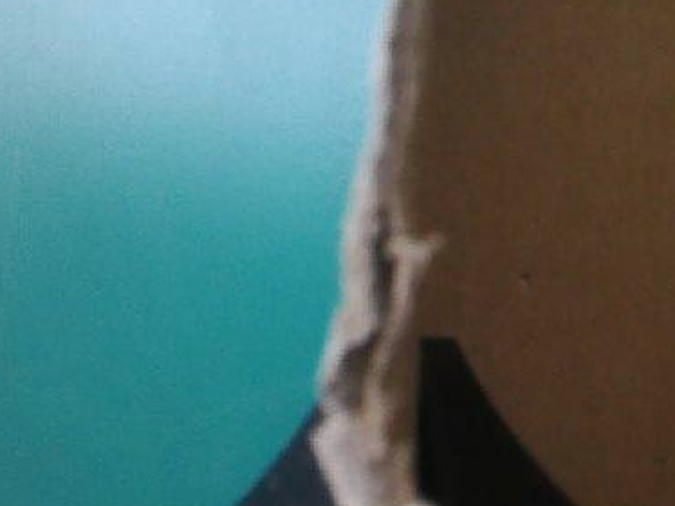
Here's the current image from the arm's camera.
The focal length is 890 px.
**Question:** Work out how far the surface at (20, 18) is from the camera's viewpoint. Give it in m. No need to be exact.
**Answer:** roughly 0.52 metres

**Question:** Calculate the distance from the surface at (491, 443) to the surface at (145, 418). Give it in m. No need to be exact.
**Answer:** roughly 0.42 metres

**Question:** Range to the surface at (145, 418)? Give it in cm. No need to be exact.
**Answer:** roughly 49 centimetres

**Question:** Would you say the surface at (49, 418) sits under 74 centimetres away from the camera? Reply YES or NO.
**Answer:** YES

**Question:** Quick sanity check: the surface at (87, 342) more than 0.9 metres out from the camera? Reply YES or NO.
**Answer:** NO

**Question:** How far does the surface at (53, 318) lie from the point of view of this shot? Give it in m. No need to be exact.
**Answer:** roughly 0.52 metres

